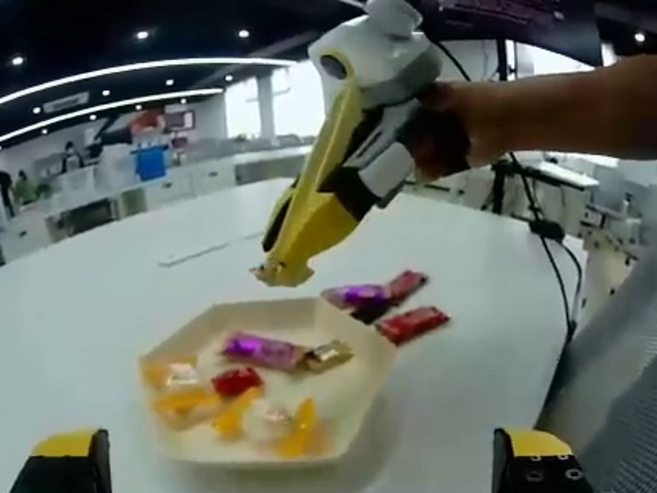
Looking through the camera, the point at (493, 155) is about 23.1 cm away.
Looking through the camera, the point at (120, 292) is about 44.1 cm away.
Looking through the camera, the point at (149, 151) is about 218.8 cm away.
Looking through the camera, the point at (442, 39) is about 412.4 cm away.
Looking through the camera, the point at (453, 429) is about 20.6 cm away.
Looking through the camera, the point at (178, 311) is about 38.5 cm away.
